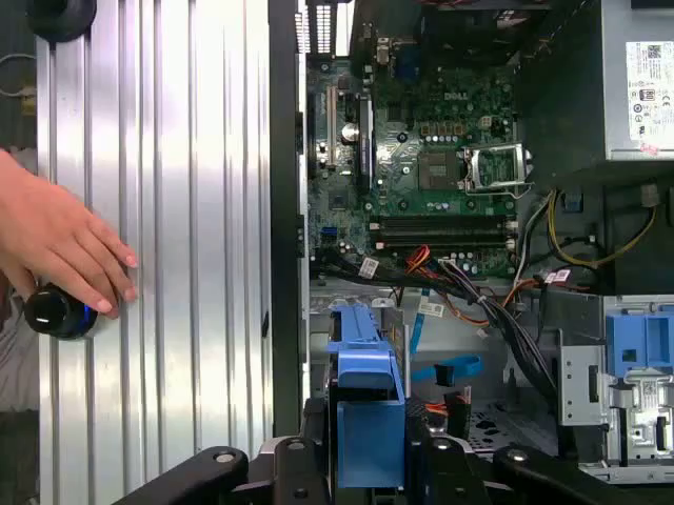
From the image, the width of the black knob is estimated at 4 centimetres.
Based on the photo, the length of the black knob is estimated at 7 centimetres.
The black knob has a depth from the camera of 42 centimetres.
